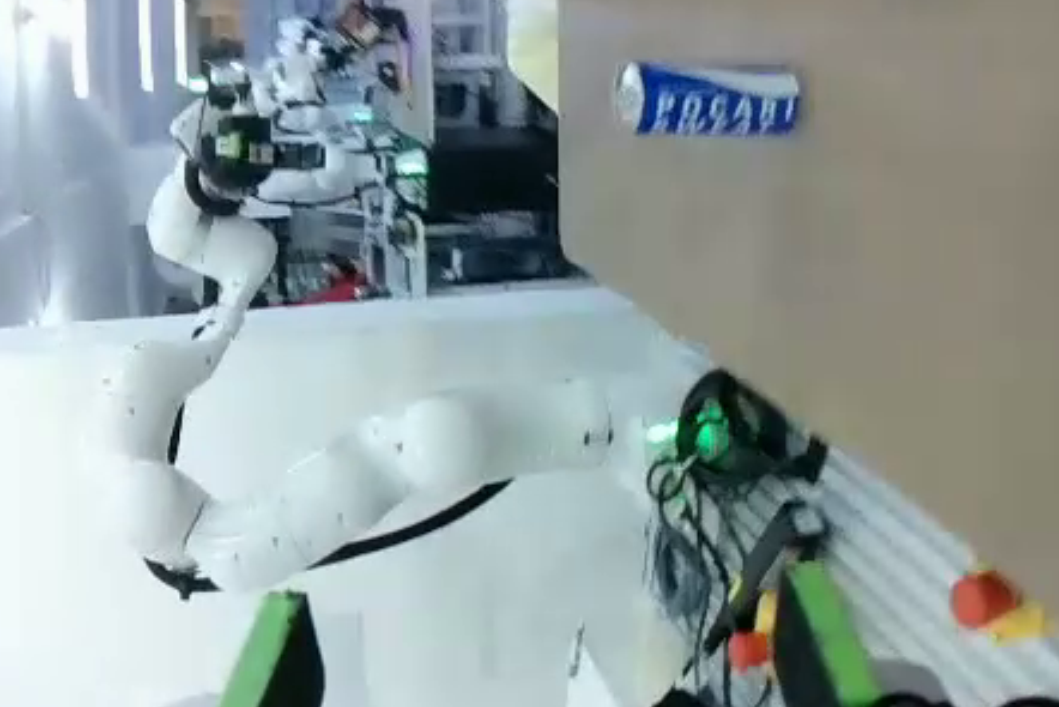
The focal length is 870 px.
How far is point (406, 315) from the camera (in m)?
1.90
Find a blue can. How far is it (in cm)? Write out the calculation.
Position in the image: (707, 99)
Edges: (706, 134), (708, 69)
Size in pixels = √((708 − 706)² + (134 − 69)²) = 65 px
Actual size ≈ 4.7 cm
Distance = focal length × actual size ÷ size in pixels = 870 × 4.7 ÷ 65 = 62.9 cm
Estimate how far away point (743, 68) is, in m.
0.66
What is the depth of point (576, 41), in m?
1.03
